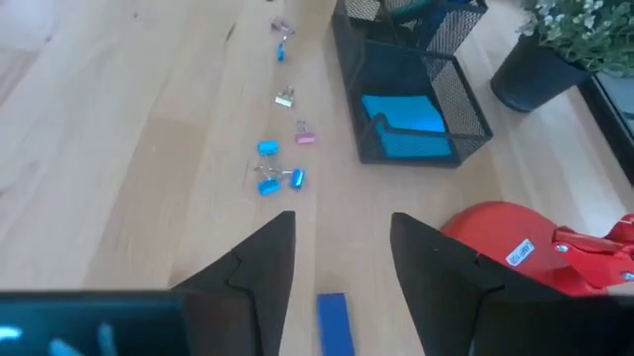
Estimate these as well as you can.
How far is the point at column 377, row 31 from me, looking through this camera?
~37.6 centimeters
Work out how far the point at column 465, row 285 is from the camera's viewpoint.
~6.2 centimeters
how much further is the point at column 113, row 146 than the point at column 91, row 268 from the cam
~4.3 centimeters
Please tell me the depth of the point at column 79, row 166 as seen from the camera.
~22.7 centimeters
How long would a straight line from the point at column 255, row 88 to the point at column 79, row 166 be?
~15.5 centimeters
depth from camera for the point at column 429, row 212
~28.6 centimeters
